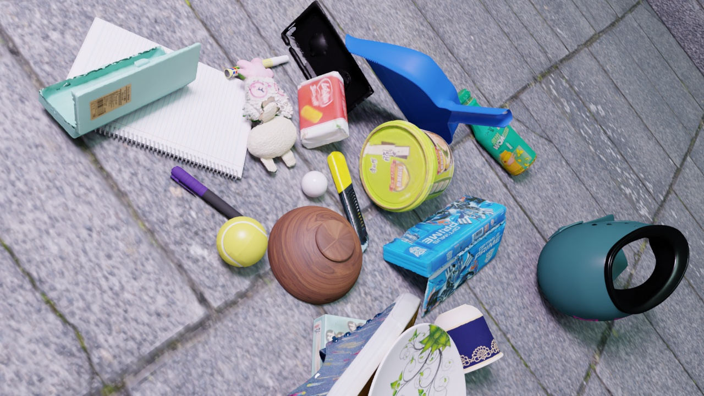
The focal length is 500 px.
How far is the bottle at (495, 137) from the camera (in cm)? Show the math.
Edge pixels: (457, 93), (528, 168)
Real size across the line of sight ≈ 21.5 cm
Size in the image = √((528 - 457)² + (168 - 93)²) = 103 px
Depth = focal length · real size / size in the image = 500 · 21.5 / 103 = 104.4 cm
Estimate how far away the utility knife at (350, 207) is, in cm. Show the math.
Edge pixels: (333, 151), (364, 251)
Real size across the line of sight ≈ 16.6 cm
Size in the image = √((364 - 333)² + (251 - 151)²) = 105 px
Depth = focal length · real size / size in the image = 500 · 16.6 / 105 = 79.0 cm
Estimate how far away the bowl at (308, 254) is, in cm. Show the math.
Edge pixels: (314, 205), (314, 304)
Real size across the line of sight ≈ 14.0 cm
Size in the image = 304 - 205 = 99 px
Depth = focal length · real size / size in the image = 500 · 14.0 / 99 = 70.7 cm
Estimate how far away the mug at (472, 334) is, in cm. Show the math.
Edge pixels: (453, 308), (483, 367)
Real size across the line of sight ≈ 10.2 cm
Size in the image = √((483 - 453)² + (367 - 308)²) = 66 px
Depth = focal length · real size / size in the image = 500 · 10.2 / 66 = 77.3 cm
